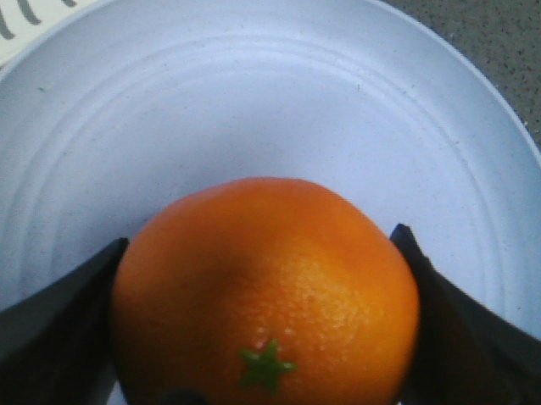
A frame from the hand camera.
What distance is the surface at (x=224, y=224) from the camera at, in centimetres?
The depth is 8.6cm.

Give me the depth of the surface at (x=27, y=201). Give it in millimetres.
I'd say 148mm.

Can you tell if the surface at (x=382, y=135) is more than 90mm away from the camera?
yep

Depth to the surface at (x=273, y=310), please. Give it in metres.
It's 0.076m away.

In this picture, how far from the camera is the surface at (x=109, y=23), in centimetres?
Estimated at 15.4cm.

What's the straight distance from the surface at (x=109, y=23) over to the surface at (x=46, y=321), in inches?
Looks like 4.8in.

